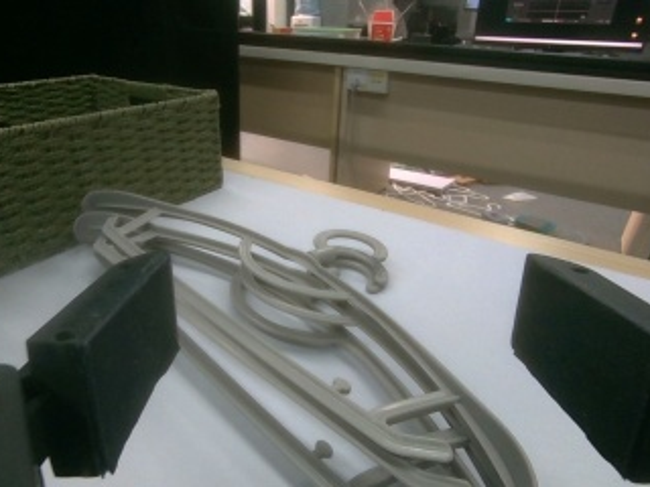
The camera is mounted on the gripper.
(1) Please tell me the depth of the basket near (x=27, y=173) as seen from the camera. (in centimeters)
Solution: Approximately 36.1 cm.
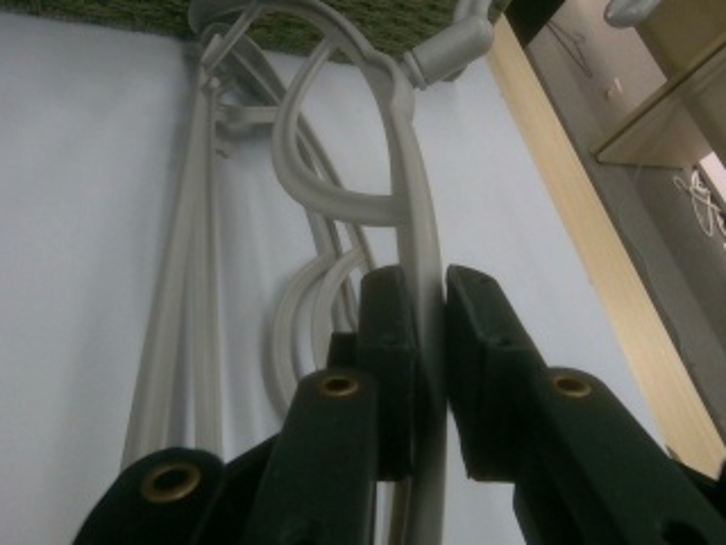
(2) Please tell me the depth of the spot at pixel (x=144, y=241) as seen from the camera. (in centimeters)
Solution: Approximately 26.2 cm.
